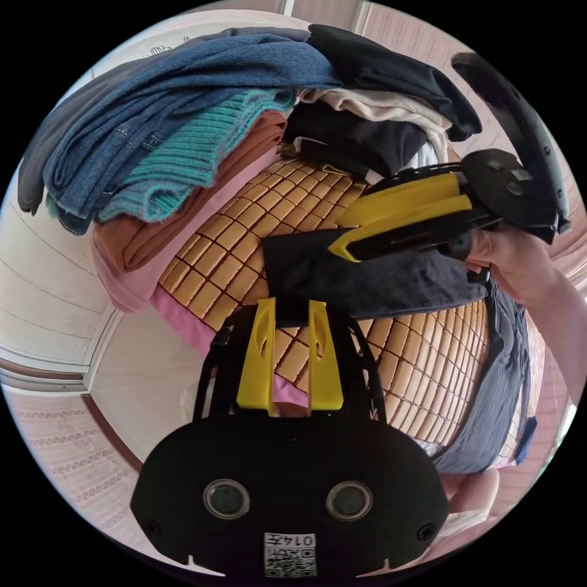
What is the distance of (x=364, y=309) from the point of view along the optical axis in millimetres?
190

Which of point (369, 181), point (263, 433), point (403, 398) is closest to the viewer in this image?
point (263, 433)

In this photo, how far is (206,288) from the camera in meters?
0.185

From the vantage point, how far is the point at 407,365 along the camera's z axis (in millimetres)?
181

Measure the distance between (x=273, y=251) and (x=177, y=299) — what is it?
13.1 centimetres

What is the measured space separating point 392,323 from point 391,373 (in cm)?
6.3

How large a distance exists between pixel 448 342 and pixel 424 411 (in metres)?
0.115

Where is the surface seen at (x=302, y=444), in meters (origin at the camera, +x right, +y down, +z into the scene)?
(0.002, 0.045, 0.042)

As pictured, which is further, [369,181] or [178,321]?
[369,181]

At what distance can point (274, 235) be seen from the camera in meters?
0.212

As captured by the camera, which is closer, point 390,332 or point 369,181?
point 390,332

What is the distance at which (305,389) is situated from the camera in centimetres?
16.7

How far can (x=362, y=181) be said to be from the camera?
275 millimetres

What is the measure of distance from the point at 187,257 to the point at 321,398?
21.5 centimetres

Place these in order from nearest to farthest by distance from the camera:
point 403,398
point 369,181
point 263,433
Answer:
point 263,433
point 403,398
point 369,181

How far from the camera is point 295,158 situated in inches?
10.79

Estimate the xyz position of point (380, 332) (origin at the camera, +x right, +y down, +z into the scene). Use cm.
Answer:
(10.2, 4.0, 19.2)

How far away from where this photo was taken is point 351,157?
23.2cm

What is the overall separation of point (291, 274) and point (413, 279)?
0.176 metres

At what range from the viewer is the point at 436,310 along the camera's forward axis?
0.682 ft

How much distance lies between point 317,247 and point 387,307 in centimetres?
11.4

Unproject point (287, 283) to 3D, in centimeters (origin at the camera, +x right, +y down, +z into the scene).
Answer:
(-0.9, -1.8, 19.4)

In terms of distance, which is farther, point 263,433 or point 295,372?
point 295,372
